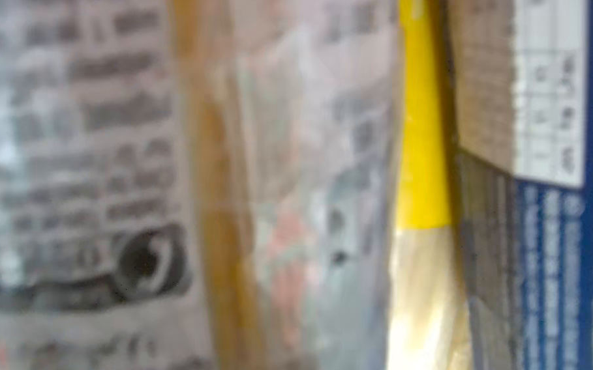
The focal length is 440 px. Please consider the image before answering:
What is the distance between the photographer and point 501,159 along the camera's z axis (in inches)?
3.42

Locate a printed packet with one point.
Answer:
(83, 105)

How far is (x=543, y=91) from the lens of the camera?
0.074 metres

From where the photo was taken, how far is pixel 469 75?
0.087 metres

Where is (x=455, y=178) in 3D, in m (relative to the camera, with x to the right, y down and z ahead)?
(0.034, -0.002, 0.106)

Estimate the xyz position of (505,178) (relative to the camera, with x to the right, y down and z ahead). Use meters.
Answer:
(0.037, -0.002, 0.088)

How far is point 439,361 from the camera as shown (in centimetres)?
13.0

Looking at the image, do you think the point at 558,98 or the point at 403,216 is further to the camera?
the point at 403,216

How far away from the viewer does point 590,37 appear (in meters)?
0.067

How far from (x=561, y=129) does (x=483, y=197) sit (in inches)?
0.89

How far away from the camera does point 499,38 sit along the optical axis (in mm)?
77

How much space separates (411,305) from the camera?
0.119 metres

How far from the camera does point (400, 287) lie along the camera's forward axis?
0.116 meters

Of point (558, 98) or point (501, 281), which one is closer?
point (558, 98)

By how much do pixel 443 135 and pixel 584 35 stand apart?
3.7 cm

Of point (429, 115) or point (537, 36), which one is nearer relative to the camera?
point (537, 36)

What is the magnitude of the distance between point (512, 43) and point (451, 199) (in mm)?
42

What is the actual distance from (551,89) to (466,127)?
0.021m
